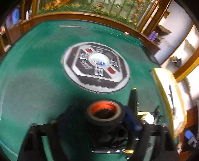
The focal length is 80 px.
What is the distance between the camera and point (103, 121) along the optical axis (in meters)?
0.080

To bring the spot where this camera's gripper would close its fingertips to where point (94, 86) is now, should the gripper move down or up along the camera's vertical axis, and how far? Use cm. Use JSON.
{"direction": "up", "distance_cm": 3.4}

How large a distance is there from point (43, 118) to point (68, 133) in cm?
4.8

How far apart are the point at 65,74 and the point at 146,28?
171.4 centimetres

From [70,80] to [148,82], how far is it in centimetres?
24.6

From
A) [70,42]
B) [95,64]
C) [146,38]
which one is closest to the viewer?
[95,64]

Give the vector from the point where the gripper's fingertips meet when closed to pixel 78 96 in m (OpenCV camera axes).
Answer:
(-0.036, -0.014, 0.005)

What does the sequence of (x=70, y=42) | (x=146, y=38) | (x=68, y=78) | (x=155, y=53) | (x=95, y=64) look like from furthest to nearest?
(x=155, y=53), (x=146, y=38), (x=70, y=42), (x=95, y=64), (x=68, y=78)

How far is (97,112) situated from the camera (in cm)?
9.8

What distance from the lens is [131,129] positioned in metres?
0.068

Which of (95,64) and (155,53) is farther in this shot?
(155,53)

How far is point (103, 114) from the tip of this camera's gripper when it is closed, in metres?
0.034

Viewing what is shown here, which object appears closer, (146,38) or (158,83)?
(158,83)

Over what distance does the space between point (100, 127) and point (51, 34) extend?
353 millimetres

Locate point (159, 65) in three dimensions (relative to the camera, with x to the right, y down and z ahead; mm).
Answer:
(397, -131, 362)

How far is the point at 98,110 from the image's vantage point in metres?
0.100

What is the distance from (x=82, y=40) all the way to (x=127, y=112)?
26.0 centimetres

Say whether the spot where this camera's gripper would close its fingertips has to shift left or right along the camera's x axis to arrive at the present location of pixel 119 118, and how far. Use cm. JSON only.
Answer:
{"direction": "right", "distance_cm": 2.5}

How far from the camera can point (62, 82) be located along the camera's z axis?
139 mm

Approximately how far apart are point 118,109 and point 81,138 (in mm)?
78

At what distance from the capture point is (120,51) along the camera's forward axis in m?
0.266

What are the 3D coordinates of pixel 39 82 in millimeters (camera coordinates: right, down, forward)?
(-119, -7, 123)

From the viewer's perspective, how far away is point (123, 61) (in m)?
0.230

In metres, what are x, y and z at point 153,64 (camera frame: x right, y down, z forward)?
(0.299, -0.114, 0.326)

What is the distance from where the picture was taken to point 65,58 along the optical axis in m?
0.169

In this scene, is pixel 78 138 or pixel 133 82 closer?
pixel 78 138

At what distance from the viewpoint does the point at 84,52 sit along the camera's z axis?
199 millimetres
